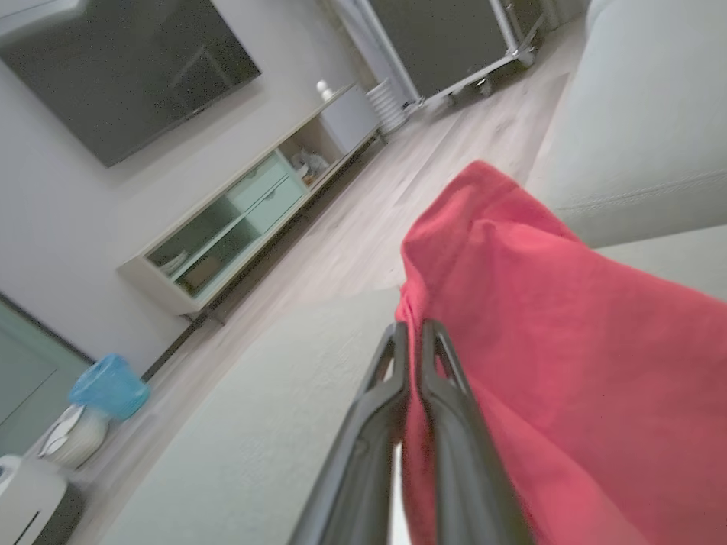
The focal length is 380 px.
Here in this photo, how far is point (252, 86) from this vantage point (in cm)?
271.3

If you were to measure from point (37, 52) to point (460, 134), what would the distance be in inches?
80.83

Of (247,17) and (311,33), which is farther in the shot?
(311,33)

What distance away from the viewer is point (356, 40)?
3.165 meters

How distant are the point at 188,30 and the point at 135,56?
1.279 ft

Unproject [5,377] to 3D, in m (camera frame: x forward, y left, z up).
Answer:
(1.870, 1.673, -0.494)

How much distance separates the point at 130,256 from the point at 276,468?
2122 mm

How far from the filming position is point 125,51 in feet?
7.051

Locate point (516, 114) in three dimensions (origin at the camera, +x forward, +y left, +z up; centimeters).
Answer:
(181.8, -74.8, 77.3)

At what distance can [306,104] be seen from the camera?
3001 mm

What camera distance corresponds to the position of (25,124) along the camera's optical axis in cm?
190.5

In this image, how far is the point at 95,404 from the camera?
1770 mm

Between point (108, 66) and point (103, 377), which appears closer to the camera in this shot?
point (103, 377)

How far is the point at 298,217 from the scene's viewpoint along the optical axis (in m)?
2.856

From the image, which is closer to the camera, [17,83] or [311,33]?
[17,83]

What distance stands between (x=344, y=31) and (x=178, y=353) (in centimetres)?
271.7

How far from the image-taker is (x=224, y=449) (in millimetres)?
408

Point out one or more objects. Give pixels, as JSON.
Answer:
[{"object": "garment", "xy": [594, 356]}]
